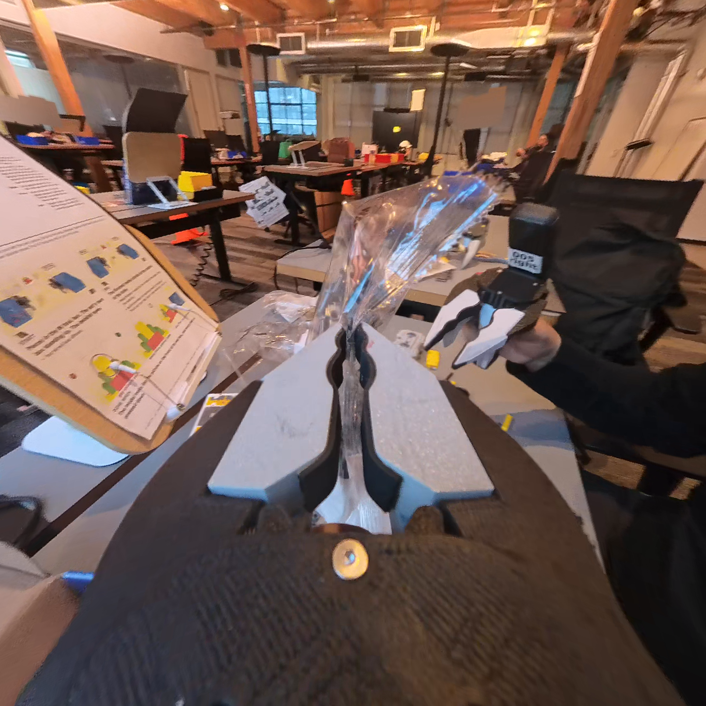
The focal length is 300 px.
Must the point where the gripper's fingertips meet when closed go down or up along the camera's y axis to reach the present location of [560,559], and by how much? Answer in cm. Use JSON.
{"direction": "down", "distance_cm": 5.2}

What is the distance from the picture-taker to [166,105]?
144.0 cm

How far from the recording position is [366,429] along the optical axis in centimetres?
7.9

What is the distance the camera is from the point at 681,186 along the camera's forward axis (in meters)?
1.049

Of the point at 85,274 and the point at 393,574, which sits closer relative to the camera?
the point at 393,574

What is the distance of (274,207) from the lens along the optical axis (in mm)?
3291

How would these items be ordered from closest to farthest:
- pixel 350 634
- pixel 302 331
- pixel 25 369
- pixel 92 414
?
pixel 350 634, pixel 25 369, pixel 92 414, pixel 302 331

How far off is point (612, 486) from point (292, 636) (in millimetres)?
679

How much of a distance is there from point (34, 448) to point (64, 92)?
674.2 cm

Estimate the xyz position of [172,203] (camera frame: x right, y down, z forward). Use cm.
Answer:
(-105.1, -86.7, 172.3)

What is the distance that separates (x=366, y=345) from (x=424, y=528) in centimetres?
6.7

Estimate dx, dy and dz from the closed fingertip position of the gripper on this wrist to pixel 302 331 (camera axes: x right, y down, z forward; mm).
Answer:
(-98, -26, 429)

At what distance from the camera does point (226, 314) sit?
2.107 m

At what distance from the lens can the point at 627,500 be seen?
0.482 m

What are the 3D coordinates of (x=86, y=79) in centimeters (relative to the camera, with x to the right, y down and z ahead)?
(-415.4, -426.4, 462.6)

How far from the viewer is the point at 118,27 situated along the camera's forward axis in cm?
465.7

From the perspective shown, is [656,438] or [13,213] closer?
[13,213]

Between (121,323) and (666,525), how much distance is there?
76.2 centimetres

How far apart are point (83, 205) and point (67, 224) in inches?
2.35

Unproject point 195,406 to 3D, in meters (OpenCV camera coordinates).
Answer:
(-0.268, 0.092, 0.504)

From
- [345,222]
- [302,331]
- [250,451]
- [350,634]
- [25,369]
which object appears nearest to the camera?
[350,634]

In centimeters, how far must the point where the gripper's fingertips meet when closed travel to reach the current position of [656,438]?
49.1

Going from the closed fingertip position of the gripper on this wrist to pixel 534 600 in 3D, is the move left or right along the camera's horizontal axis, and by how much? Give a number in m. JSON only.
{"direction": "right", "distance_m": 0.028}

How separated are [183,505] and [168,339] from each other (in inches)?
18.30

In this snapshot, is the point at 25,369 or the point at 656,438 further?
the point at 656,438

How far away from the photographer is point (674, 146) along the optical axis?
454.4 centimetres

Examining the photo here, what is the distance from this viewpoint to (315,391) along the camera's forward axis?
0.091 meters
